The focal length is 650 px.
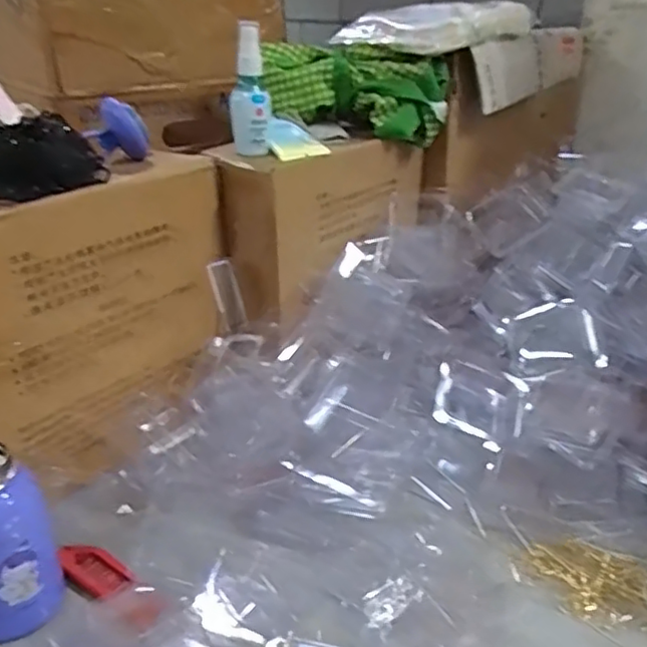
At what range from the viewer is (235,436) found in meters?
0.615

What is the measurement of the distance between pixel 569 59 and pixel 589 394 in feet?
1.762

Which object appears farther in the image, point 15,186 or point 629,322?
point 629,322

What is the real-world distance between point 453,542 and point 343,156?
1.352ft

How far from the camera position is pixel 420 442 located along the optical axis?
594 mm

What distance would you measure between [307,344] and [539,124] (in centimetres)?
52.4

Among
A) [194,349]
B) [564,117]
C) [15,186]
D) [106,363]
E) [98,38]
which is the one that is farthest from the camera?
[564,117]

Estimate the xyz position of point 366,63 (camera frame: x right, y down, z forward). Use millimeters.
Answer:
(49, -293, 754)

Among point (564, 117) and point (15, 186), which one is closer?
point (15, 186)

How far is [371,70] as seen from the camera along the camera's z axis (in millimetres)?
745

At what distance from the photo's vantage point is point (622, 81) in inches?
39.88

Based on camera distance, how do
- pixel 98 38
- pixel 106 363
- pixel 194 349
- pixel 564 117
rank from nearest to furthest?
pixel 106 363
pixel 194 349
pixel 98 38
pixel 564 117

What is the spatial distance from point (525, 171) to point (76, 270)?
1.778ft

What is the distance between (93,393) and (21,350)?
87 mm

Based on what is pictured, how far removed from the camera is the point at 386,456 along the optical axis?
59.1 cm

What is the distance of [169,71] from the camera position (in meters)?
0.845

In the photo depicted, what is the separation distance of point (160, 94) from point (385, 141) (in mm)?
302

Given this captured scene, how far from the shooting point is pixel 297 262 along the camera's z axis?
70.5 cm

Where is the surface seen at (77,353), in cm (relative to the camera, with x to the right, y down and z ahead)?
(-22.3, 2.8, 59.4)

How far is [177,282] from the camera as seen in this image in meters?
0.660

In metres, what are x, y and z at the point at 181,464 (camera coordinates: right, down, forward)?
(-0.135, 0.134, 0.609)

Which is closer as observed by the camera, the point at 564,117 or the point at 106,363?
the point at 106,363

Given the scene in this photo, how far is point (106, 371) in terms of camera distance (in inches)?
24.53
